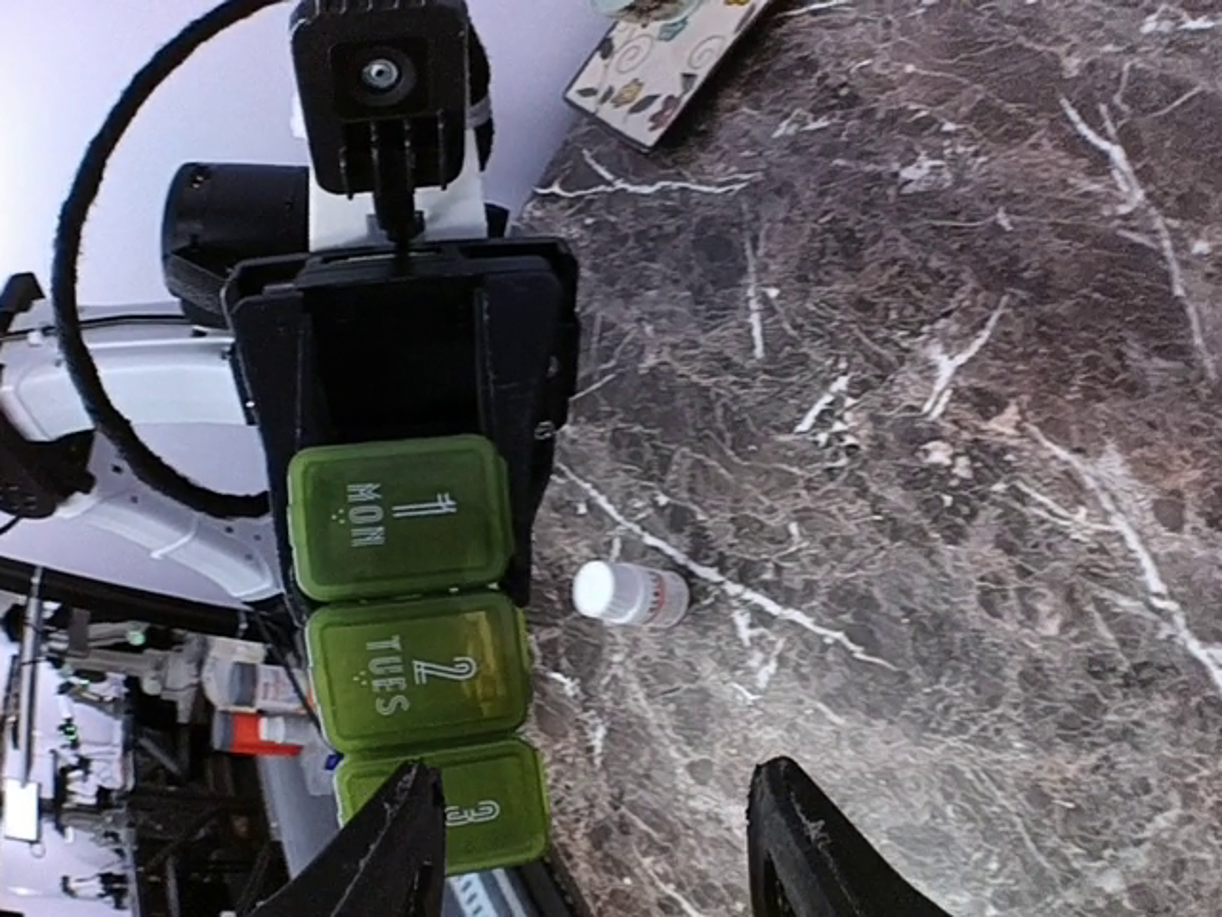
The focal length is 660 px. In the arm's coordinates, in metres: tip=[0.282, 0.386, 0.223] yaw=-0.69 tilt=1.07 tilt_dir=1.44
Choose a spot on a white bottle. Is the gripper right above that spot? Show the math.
White bottle: pixel (617, 593)
Going straight down, the gripper lands at: (945, 721)
Error right in the image ≈ -0.141 m
Error up in the image ≈ 0.073 m
Image right, in the arm's axes = (cos(yaw), sin(yaw)) = (cos(-0.69), sin(-0.69)) = (0.771, -0.637)
Image up, in the arm's axes = (-sin(yaw), cos(yaw)) = (0.637, 0.771)
Move = error right × image right + error up × image up = -0.141 × (0.771, -0.637) + 0.073 × (0.637, 0.771) = (-0.062, 0.146) m
Goal = tip + move = (0.282, 0.386) + (-0.062, 0.146) = (0.220, 0.532) m
Length of the move = √((-0.062)² + 0.146²) = 0.159 m
Lined up (within 0.02 m)? 0.159 ≥ 0.02, so no
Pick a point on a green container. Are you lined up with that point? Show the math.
Green container: pixel (422, 673)
Going straight down, the gripper lands at: (945, 721)
Error right in the image ≈ -0.032 m
Error up in the image ≈ 0.019 m
Image right, in the arm's axes = (cos(yaw), sin(yaw)) = (cos(-0.69), sin(-0.69)) = (0.771, -0.637)
Image up, in the arm's axes = (-sin(yaw), cos(yaw)) = (0.637, 0.771)
Move = error right × image right + error up × image up = -0.032 × (0.771, -0.637) + 0.019 × (0.637, 0.771) = (-0.013, 0.035) m
Goal = tip + move = (0.282, 0.386) + (-0.013, 0.035) = (0.269, 0.421) m
Length of the move = √((-0.013)² + 0.035²) = 0.037 m
Lined up (within 0.02 m)? 0.037 ≥ 0.02, so no
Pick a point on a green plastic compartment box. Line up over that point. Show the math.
Green plastic compartment box: pixel (409, 516)
Going straight down, the gripper lands at: (945, 721)
Error right in the image ≈ -0.028 m
Error up in the image ≈ 0.047 m
Image right, in the arm's axes = (cos(yaw), sin(yaw)) = (cos(-0.69), sin(-0.69)) = (0.771, -0.637)
Image up, in the arm's axes = (-sin(yaw), cos(yaw)) = (0.637, 0.771)
Move = error right × image right + error up × image up = -0.028 × (0.771, -0.637) + 0.047 × (0.637, 0.771) = (0.008, 0.054) m
Goal = tip + move = (0.282, 0.386) + (0.008, 0.054) = (0.290, 0.440) m
Length of the move = √(0.008² + 0.054²) = 0.055 m
Lined up already (within 0.02 m)? 0.055 ≥ 0.02, so no
